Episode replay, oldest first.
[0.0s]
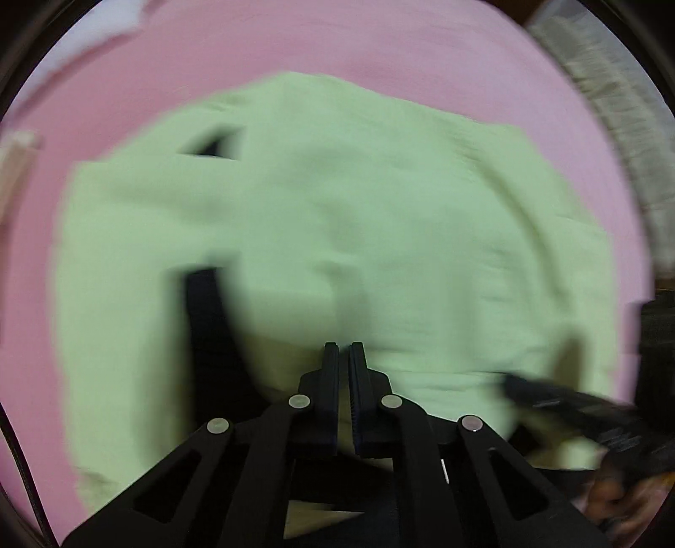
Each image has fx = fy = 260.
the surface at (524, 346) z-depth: 11.8 cm
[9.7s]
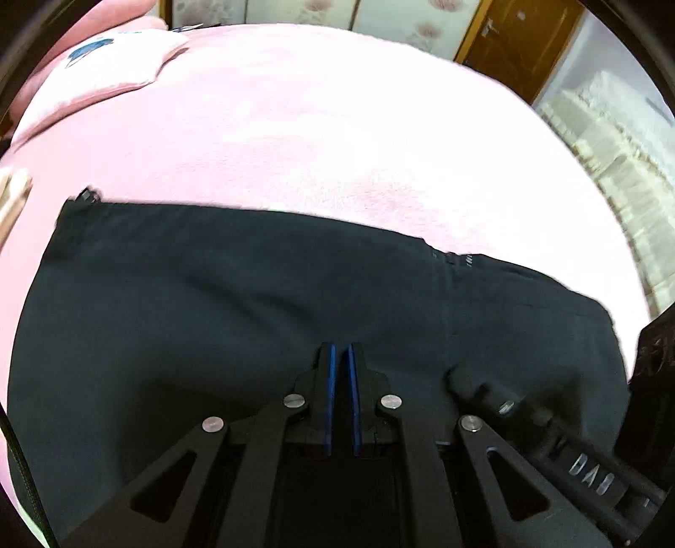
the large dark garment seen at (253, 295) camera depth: 12.1 cm
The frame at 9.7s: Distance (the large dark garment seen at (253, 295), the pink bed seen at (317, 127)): 16.4 cm
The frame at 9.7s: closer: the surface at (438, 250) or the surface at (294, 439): The surface at (294, 439)
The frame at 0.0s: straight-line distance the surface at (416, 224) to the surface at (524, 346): 9.5 cm
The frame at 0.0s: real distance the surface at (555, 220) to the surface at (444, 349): 12.4 cm
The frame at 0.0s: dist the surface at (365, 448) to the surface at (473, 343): 8.4 cm
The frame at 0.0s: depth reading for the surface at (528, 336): 12.0 cm
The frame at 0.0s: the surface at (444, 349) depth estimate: 11.6 cm
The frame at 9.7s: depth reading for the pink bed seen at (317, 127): 19.6 cm
